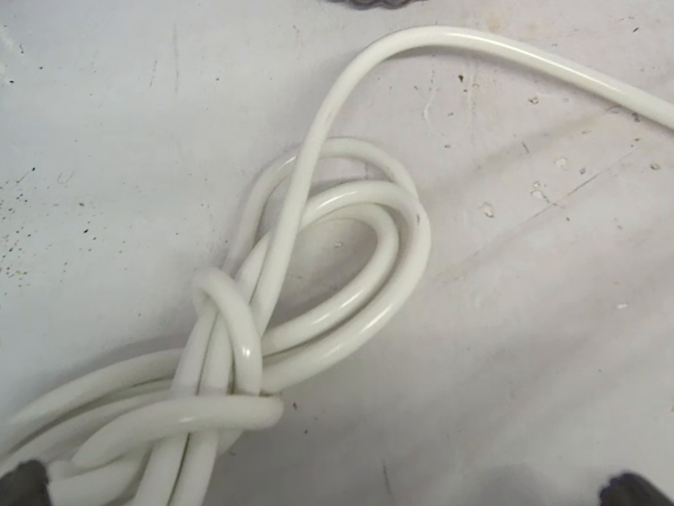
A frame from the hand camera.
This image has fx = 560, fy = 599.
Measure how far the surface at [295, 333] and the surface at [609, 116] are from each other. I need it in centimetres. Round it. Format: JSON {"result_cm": 14}
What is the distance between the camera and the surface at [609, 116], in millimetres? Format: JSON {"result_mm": 212}
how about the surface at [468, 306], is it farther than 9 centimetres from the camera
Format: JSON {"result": true}
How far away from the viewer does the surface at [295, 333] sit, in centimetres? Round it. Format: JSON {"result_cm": 16}
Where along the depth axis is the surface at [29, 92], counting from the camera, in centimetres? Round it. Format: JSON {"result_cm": 27}
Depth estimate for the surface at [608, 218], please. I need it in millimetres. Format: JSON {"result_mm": 192}
